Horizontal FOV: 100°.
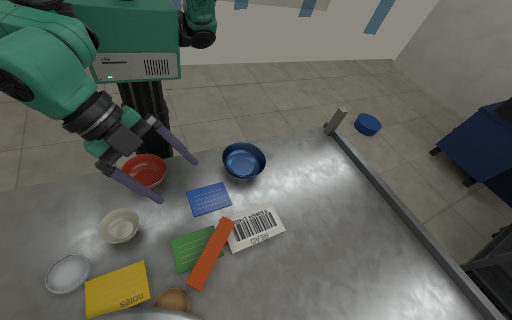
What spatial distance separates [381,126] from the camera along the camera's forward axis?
2.769 metres

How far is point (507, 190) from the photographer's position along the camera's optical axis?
252.1 centimetres

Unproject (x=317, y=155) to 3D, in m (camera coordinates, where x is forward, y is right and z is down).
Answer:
(1.120, 0.319, -0.023)

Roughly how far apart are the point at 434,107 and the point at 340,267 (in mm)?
4248

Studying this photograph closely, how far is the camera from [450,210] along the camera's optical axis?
228.3 cm

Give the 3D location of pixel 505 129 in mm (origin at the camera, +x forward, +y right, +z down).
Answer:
(2124, 2458, -300)

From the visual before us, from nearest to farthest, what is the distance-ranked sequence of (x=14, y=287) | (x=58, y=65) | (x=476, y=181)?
(x=58, y=65) → (x=14, y=287) → (x=476, y=181)

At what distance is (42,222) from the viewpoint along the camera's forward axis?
0.668 meters

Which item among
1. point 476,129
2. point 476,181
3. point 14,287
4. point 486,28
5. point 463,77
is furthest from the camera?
point 463,77

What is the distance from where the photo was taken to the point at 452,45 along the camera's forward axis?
11.565 feet

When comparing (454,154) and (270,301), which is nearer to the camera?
(270,301)

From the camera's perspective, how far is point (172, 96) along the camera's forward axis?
242.8 cm

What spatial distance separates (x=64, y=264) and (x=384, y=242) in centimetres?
111.1

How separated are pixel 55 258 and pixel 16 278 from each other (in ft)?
0.275

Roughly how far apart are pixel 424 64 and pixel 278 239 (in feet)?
15.623

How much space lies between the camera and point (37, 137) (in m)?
1.763

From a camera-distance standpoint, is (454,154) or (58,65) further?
(454,154)

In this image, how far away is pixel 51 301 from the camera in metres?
0.563

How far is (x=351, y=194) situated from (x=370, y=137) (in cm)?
209.2

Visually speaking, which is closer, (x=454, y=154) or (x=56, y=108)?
(x=56, y=108)

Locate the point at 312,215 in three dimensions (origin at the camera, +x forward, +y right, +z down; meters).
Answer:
(0.893, 0.234, 0.230)

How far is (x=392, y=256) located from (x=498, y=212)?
8.866 feet

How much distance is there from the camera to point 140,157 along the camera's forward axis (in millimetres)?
832
